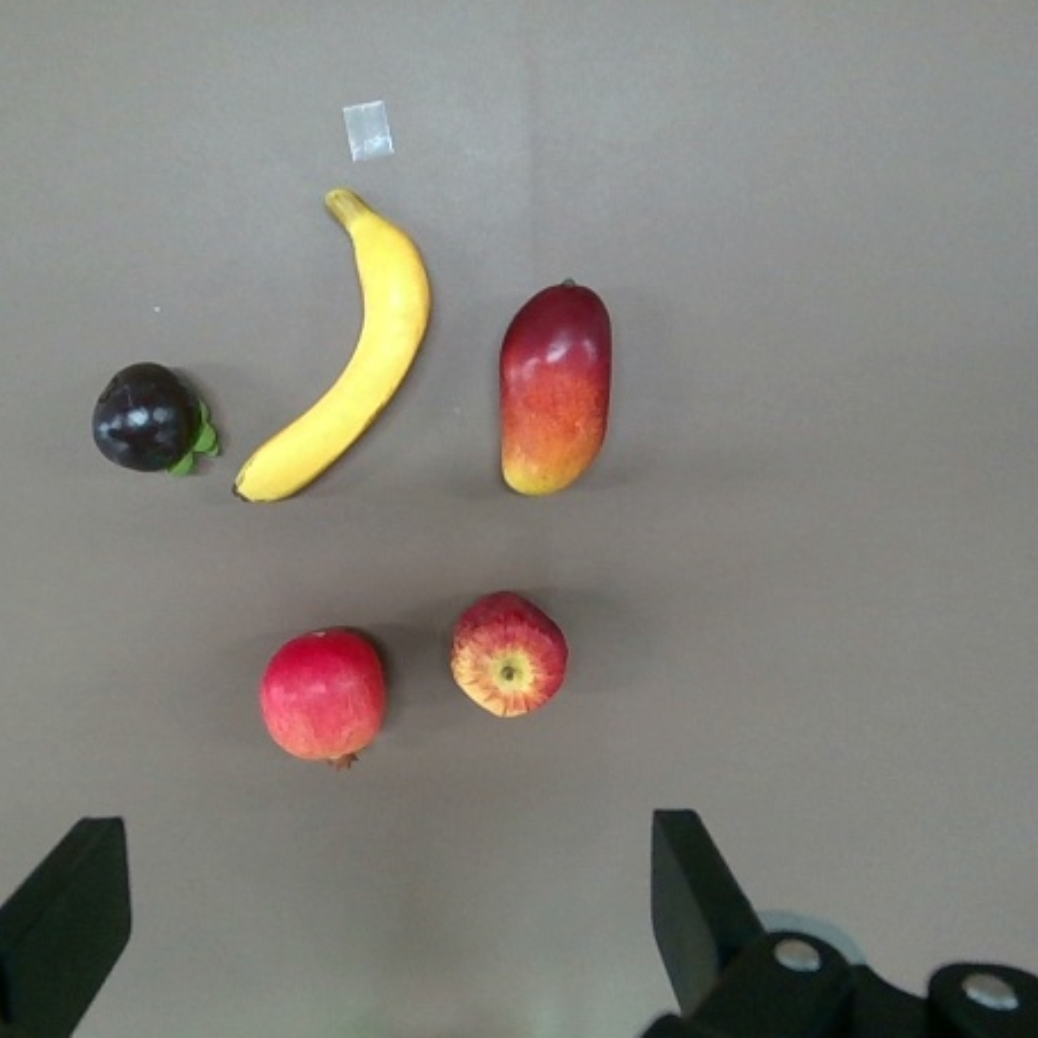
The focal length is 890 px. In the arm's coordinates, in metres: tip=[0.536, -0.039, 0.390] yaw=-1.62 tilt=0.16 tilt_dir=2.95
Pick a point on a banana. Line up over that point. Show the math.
Banana: at (319, 436)
Spot straight below the gripper: (449, 441)
Gap right in the image ≈ -0.073 m
Gap up in the image ≈ 0.011 m
Image right, in the arm's axes = (cos(yaw), sin(yaw)) = (cos(-1.62), sin(-1.62)) = (-0.049, -0.999)
Image up, in the arm's axes = (-sin(yaw), cos(yaw)) = (0.999, -0.049)
Move = gap right × image right + gap up × image up = -0.073 × (-0.049, -0.999) + 0.011 × (0.999, -0.049) = (0.015, 0.072) m
Goal = tip + move = (0.536, -0.039) + (0.015, 0.072) = (0.551, 0.033) m
Distance to move = √(0.015² + 0.072²) = 0.074 m
Lined up already (within 0.02 m)? 0.074 ≥ 0.02, so no
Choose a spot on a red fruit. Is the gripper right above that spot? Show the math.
Red fruit: at (324, 704)
Spot straight below the gripper: (449, 441)
Gap right in the image ≈ -0.074 m
Gap up in the image ≈ -0.143 m
Image right, in the arm's axes = (cos(yaw), sin(yaw)) = (cos(-1.62), sin(-1.62)) = (-0.049, -0.999)
Image up, in the arm's axes = (-sin(yaw), cos(yaw)) = (0.999, -0.049)
Move = gap right × image right + gap up × image up = -0.074 × (-0.049, -0.999) + (-0.143) × (0.999, -0.049) = (-0.139, 0.081) m
Goal = tip + move = (0.536, -0.039) + (-0.139, 0.081) = (0.397, 0.042) m
Distance to move = √((-0.139)² + 0.081²) = 0.161 m
Lined up (within 0.02 m)? 0.161 ≥ 0.02, so no
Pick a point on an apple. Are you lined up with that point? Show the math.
Apple: at (507, 649)
Spot straight below the gripper: (449, 441)
Gap right in the image ≈ 0.033 m
Gap up in the image ≈ -0.110 m
Image right, in the arm's axes = (cos(yaw), sin(yaw)) = (cos(-1.62), sin(-1.62)) = (-0.049, -0.999)
Image up, in the arm's axes = (-sin(yaw), cos(yaw)) = (0.999, -0.049)
Move = gap right × image right + gap up × image up = 0.033 × (-0.049, -0.999) + (-0.110) × (0.999, -0.049) = (-0.112, -0.028) m
Goal = tip + move = (0.536, -0.039) + (-0.112, -0.028) = (0.424, -0.067) m
Distance to move = √((-0.112)² + (-0.028)²) = 0.115 m
Lined up (within 0.02 m)? 0.115 ≥ 0.02, so no
